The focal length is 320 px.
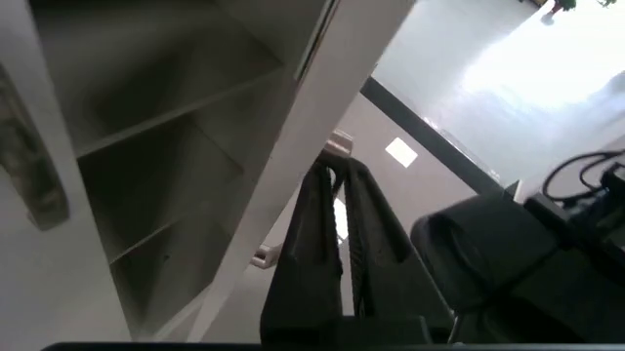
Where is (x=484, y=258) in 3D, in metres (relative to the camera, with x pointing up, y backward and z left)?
(-0.069, -0.276, -0.151)

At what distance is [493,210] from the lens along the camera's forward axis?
0.994 feet

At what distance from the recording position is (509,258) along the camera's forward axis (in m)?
0.277

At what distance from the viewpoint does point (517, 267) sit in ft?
0.895

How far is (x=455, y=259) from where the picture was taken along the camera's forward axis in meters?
0.282

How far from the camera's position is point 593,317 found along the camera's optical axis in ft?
0.796

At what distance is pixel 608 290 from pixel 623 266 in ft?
0.084

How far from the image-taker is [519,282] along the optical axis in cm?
26.5

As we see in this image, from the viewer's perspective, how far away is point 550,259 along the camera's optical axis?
275 mm

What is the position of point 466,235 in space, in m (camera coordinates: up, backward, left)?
(-0.051, -0.290, -0.141)

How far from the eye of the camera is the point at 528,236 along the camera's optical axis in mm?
289

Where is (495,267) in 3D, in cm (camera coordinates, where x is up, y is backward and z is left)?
(-7.6, -27.2, -15.8)

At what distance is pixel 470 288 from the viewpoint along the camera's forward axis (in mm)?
272

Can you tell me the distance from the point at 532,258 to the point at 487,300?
0.186ft

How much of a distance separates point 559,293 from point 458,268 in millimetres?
76
